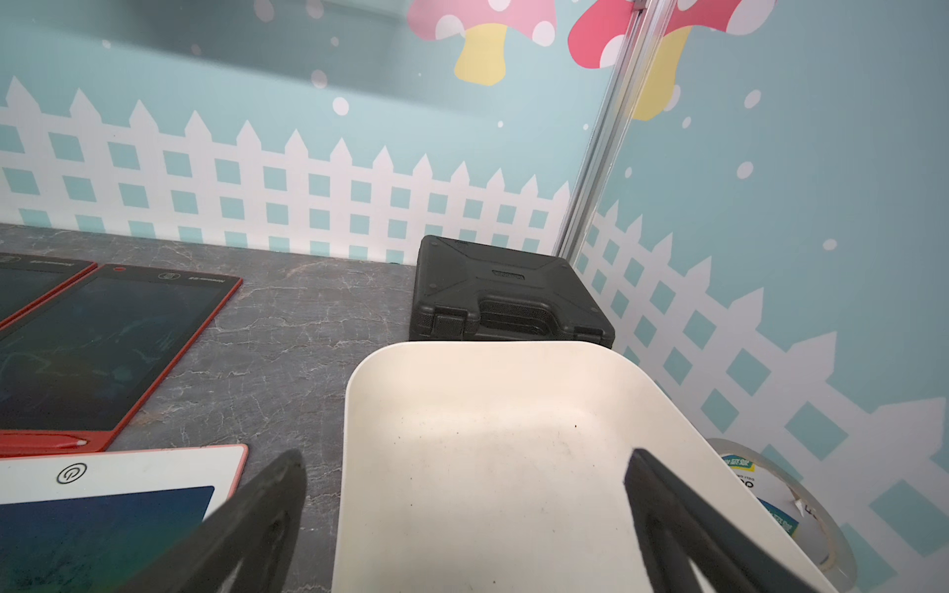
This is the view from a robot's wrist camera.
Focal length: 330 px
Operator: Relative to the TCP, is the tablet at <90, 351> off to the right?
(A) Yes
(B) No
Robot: B
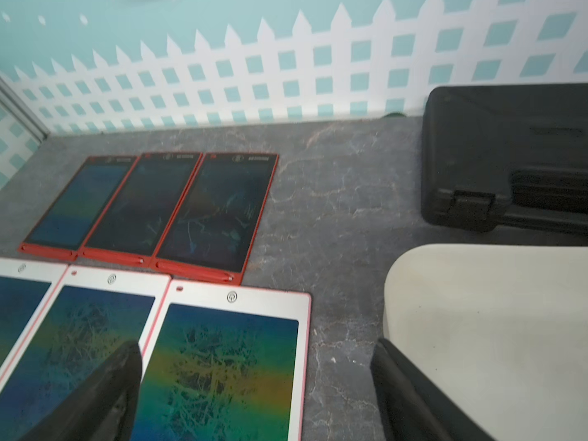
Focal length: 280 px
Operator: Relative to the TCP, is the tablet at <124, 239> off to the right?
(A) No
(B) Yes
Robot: A
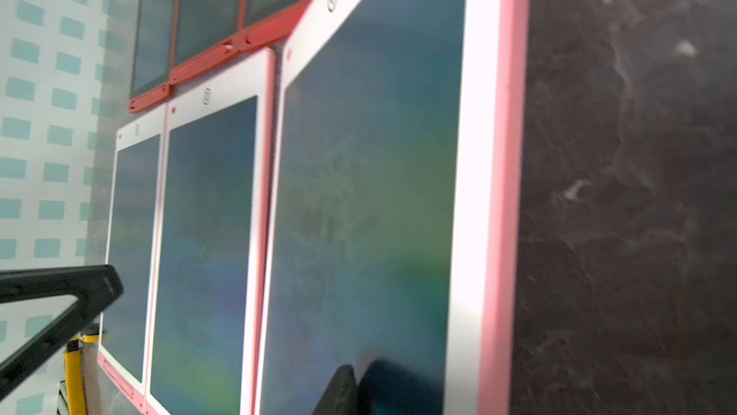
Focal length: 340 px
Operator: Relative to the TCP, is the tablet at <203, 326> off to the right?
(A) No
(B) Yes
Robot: A
